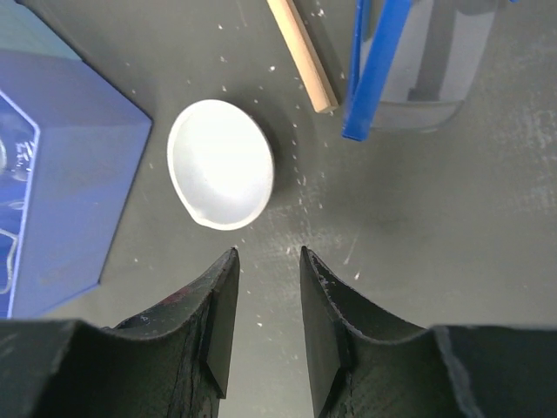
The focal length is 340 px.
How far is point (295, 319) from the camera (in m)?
0.200
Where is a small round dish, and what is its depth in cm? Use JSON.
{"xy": [221, 165], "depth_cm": 17.9}
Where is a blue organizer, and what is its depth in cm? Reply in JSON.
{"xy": [74, 135], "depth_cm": 16.9}
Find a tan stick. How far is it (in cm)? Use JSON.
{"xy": [287, 16], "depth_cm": 14.6}
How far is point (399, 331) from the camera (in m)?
0.067
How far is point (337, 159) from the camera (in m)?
0.164
